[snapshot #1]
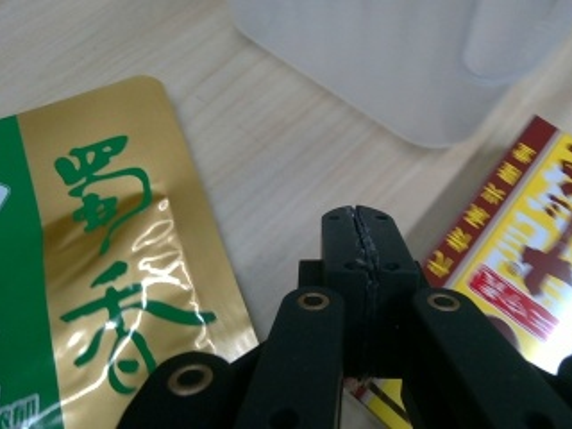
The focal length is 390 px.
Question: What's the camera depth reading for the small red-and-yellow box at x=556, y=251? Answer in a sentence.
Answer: In this image, the depth of the small red-and-yellow box at x=556, y=251 is roughly 12.5 cm.

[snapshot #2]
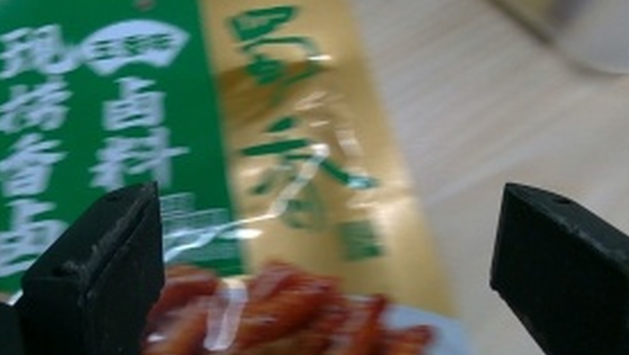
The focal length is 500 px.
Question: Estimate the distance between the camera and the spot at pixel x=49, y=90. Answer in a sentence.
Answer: The spot at pixel x=49, y=90 appears at a camera distance of 18.0 cm.

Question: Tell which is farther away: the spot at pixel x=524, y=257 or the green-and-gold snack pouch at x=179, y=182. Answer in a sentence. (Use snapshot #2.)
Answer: Of the spot at pixel x=524, y=257 and the green-and-gold snack pouch at x=179, y=182, the one farther from the camera is the green-and-gold snack pouch at x=179, y=182.

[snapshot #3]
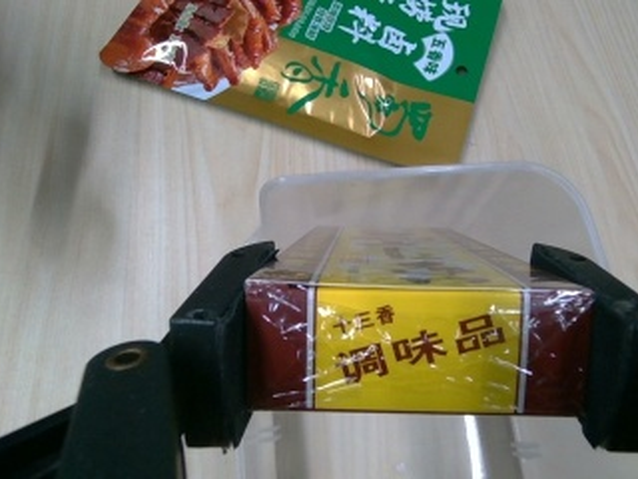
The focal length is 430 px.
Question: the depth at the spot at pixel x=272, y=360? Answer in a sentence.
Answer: From the viewpoint of this photo, the spot at pixel x=272, y=360 is 7.1 cm away.

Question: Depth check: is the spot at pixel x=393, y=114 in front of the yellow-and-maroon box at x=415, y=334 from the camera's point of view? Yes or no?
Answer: No.

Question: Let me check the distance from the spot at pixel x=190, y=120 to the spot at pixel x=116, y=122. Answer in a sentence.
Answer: distance from the spot at pixel x=190, y=120 to the spot at pixel x=116, y=122 is roughly 4.3 cm

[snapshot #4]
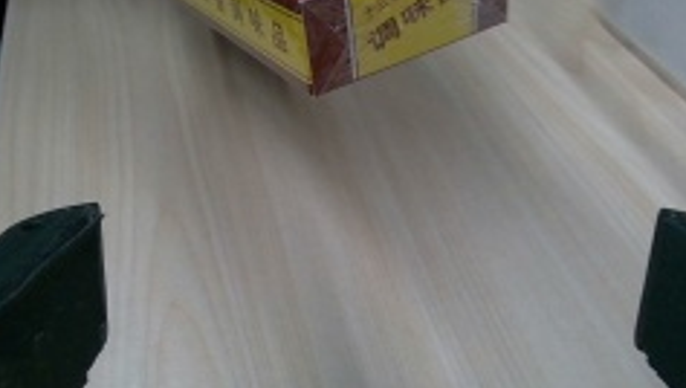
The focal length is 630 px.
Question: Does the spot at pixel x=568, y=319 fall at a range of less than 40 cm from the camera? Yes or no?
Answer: Yes.

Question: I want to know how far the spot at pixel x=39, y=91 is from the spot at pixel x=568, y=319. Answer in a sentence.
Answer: The distance of the spot at pixel x=39, y=91 from the spot at pixel x=568, y=319 is about 23.2 cm.

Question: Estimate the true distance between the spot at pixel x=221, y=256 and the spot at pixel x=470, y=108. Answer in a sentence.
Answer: The direct distance between the spot at pixel x=221, y=256 and the spot at pixel x=470, y=108 works out to 10.9 cm.

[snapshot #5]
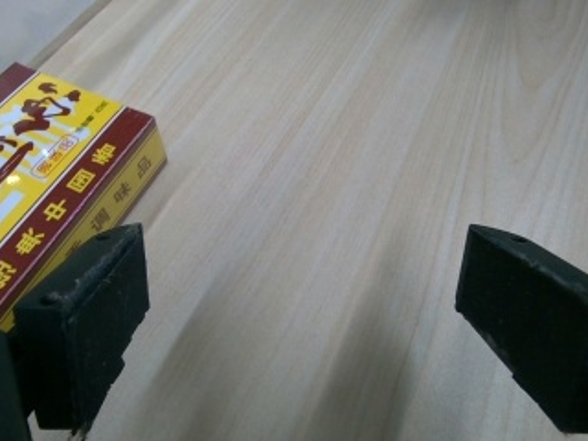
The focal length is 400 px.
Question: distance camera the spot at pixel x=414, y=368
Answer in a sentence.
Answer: The picture puts the spot at pixel x=414, y=368 at a depth of 11.7 cm.

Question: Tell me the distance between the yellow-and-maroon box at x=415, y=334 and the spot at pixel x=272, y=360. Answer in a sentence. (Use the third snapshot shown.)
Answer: A straight line from the yellow-and-maroon box at x=415, y=334 to the spot at pixel x=272, y=360 would be 2.3 cm long.

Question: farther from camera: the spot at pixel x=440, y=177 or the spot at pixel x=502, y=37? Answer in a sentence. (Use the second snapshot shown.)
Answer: Out of the spot at pixel x=440, y=177 and the spot at pixel x=502, y=37, the one further from the camera is the spot at pixel x=502, y=37.

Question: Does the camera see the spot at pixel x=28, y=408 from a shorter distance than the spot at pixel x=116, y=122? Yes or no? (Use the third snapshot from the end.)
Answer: Yes.

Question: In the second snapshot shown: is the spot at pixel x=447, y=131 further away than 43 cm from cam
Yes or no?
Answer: No.

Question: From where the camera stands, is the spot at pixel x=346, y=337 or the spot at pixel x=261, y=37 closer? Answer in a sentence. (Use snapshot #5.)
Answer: Between the spot at pixel x=346, y=337 and the spot at pixel x=261, y=37, the one that comes first in depth is the spot at pixel x=346, y=337.

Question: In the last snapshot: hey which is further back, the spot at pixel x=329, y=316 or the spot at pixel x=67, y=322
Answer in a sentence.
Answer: Of the spot at pixel x=329, y=316 and the spot at pixel x=67, y=322, the one sitting further away is the spot at pixel x=329, y=316.

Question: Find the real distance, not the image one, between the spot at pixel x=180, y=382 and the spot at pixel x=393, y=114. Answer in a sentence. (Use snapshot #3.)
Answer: The vector from the spot at pixel x=180, y=382 to the spot at pixel x=393, y=114 has a length of 23.8 cm.

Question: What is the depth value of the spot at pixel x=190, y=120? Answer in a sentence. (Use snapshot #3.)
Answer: The depth of the spot at pixel x=190, y=120 is 27.2 cm.

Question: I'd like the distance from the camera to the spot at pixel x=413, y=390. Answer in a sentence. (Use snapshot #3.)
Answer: The range from the camera to the spot at pixel x=413, y=390 is 6.9 cm.

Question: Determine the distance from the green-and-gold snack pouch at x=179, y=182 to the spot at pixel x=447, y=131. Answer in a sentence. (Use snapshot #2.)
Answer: The green-and-gold snack pouch at x=179, y=182 and the spot at pixel x=447, y=131 are 10.0 cm apart.

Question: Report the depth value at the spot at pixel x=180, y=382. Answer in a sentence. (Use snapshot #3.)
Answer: The distance between the lens and the spot at pixel x=180, y=382 is 6.8 cm.

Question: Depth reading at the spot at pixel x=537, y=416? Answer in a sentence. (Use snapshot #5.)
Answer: The spot at pixel x=537, y=416 is at a depth of 11.4 cm.

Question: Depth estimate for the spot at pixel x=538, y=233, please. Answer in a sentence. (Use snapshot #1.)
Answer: The depth of the spot at pixel x=538, y=233 is 12.8 cm.

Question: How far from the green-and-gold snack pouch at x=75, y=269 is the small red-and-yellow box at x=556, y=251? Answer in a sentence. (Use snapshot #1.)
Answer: A string stretched from the small red-and-yellow box at x=556, y=251 to the green-and-gold snack pouch at x=75, y=269 would measure 16.7 cm.

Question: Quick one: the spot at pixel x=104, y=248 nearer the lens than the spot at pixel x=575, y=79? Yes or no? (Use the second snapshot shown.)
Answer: Yes.

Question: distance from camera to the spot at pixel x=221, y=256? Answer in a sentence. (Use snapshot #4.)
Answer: The spot at pixel x=221, y=256 sits 20.6 cm from the camera.

